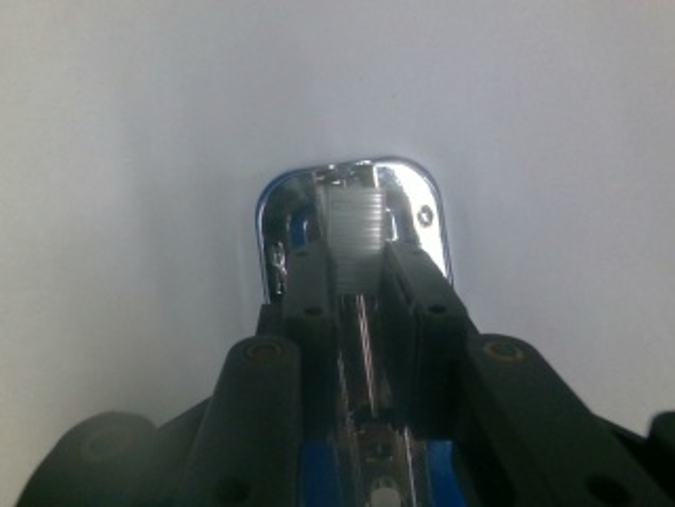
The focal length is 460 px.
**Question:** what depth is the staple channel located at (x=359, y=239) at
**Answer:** Roughly 96 millimetres.

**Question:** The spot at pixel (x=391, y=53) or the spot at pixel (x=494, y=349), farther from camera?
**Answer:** The spot at pixel (x=391, y=53).

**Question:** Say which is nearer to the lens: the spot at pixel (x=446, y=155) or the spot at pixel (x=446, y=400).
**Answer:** The spot at pixel (x=446, y=400).

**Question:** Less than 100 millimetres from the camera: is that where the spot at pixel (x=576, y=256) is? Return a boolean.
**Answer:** False

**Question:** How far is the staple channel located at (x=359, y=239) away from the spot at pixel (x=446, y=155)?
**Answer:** Roughly 60 millimetres.

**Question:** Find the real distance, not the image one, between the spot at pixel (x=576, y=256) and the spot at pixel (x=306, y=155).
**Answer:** Roughly 87 millimetres.

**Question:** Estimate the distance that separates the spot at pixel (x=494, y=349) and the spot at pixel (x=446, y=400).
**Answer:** Roughly 13 millimetres.

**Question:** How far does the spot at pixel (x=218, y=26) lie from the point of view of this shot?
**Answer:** Roughly 145 millimetres.

